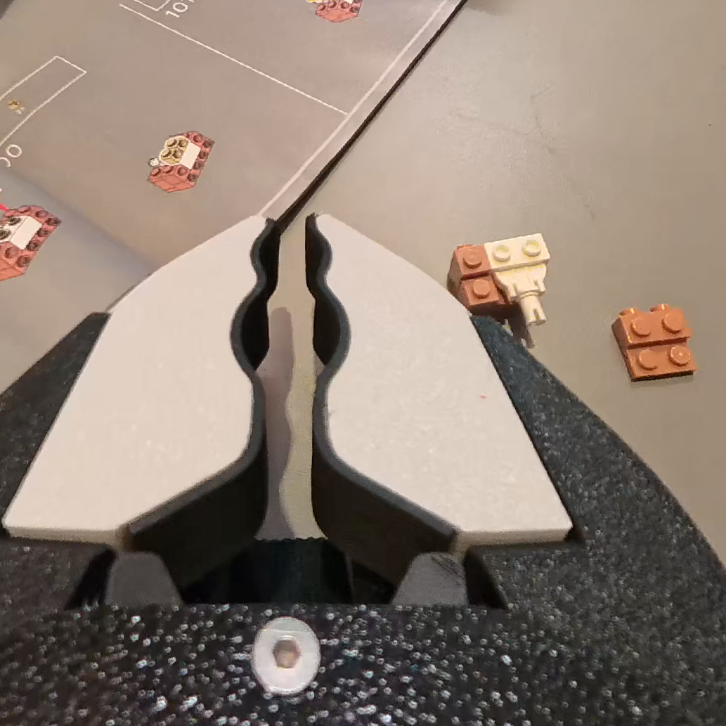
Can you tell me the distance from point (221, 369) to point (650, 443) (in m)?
0.122

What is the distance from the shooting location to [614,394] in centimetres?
16.3

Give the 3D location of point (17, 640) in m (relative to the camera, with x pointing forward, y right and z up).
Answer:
(0.051, -0.031, -0.024)

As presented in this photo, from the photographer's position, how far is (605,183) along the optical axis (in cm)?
18.0

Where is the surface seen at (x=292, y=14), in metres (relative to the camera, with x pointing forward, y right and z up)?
(0.200, -0.027, 0.137)

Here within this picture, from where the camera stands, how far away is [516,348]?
93 mm

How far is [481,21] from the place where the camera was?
0.654ft

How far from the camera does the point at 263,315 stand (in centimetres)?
10.1

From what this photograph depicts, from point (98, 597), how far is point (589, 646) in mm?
49

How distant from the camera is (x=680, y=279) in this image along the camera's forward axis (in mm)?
171

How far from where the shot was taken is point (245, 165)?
17.9cm

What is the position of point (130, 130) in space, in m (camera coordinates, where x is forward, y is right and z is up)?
(0.182, -0.083, 0.083)

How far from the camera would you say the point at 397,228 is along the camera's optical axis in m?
0.177

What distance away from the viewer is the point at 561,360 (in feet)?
0.544
